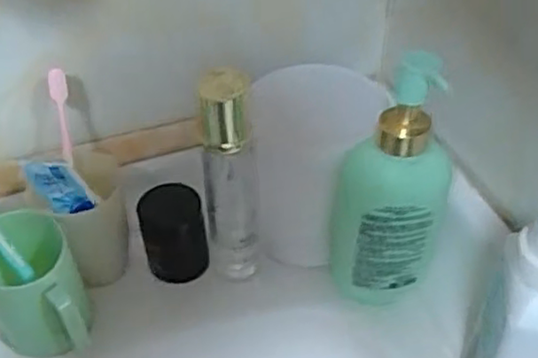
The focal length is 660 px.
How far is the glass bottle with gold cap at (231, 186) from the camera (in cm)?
51.7
